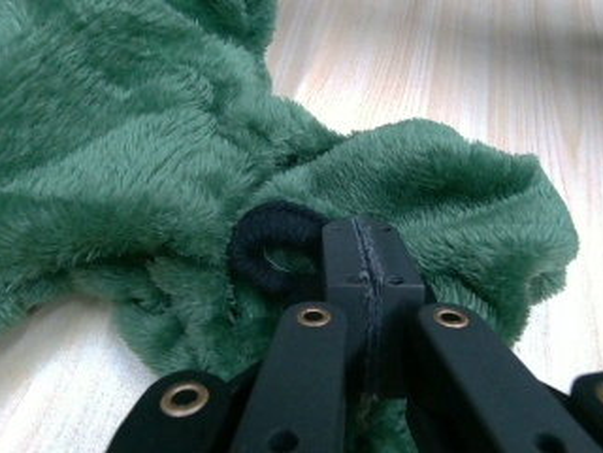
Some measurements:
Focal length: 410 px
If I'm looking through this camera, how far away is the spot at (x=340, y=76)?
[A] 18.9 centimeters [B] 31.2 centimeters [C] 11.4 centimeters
A
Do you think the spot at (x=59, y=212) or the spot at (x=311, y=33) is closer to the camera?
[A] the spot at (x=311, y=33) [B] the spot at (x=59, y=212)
B
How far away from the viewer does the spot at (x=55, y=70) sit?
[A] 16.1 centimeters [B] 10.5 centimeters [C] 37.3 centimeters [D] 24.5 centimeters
B
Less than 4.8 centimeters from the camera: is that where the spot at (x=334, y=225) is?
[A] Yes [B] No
B
